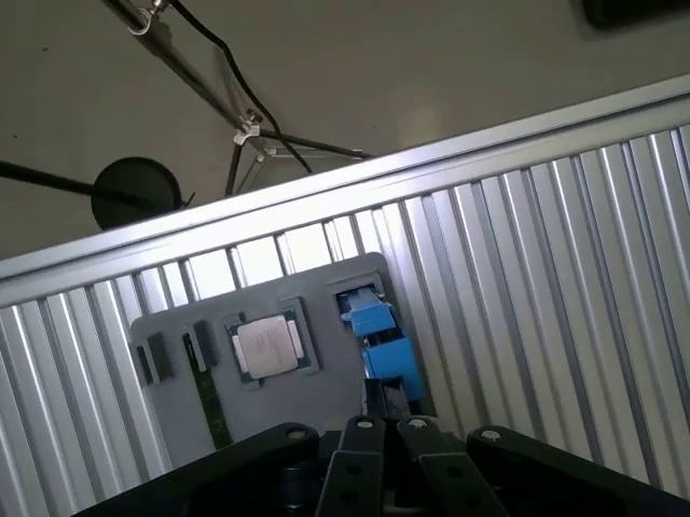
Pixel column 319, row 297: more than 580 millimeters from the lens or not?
no
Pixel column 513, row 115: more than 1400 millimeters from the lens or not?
no
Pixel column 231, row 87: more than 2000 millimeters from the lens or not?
no
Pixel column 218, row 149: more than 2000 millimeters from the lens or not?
no
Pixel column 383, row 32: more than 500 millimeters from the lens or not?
yes
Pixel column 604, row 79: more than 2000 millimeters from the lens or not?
no
